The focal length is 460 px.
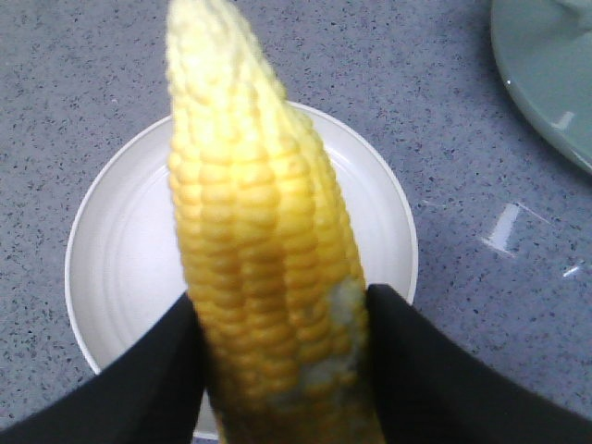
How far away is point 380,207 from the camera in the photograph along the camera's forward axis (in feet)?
0.868

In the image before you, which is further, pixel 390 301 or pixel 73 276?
pixel 73 276

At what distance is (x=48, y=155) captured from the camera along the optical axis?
0.308m

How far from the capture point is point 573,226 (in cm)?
27.1

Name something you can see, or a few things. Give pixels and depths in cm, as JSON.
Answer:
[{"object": "pale corn cob", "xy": [251, 213], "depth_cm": 9.1}, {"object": "white plate", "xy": [121, 240], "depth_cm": 26.8}]

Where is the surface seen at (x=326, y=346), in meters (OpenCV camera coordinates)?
(0.009, 0.030, 0.096)

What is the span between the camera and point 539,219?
274mm

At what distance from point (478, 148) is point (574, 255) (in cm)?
8.4

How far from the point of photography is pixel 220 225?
9.2 centimetres

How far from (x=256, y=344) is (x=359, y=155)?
19.4 centimetres

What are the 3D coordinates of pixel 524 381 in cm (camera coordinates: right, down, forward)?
(12.6, 9.4, 24.0)

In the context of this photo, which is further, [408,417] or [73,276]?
[73,276]

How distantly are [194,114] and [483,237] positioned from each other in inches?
8.97

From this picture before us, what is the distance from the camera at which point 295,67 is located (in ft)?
1.079

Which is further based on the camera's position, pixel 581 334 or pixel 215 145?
pixel 581 334

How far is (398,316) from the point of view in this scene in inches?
3.81

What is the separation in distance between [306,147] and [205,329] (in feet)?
0.140

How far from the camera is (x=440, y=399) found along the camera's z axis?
70 millimetres
